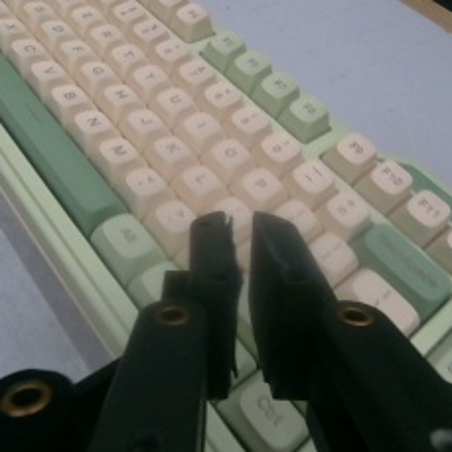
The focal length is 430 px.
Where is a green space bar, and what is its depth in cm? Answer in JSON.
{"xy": [87, 198], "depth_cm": 15.2}
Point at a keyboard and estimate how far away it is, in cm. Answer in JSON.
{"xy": [137, 123], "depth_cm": 17.7}
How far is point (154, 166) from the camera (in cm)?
17.1
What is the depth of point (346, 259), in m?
0.153
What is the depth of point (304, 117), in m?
0.189
